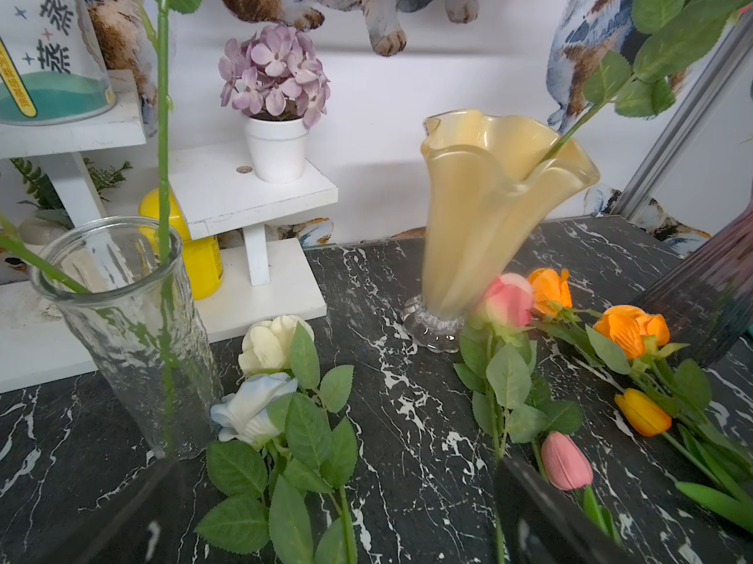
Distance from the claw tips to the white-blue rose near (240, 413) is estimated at 21.3 centimeters.
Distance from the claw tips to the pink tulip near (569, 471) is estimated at 29.6 centimeters.
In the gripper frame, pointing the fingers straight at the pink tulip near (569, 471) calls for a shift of 20.0 centimeters to the right and 17.6 centimeters down.
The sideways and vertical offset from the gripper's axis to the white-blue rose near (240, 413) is 8.6 centimeters to the left and 12.9 centimeters down.
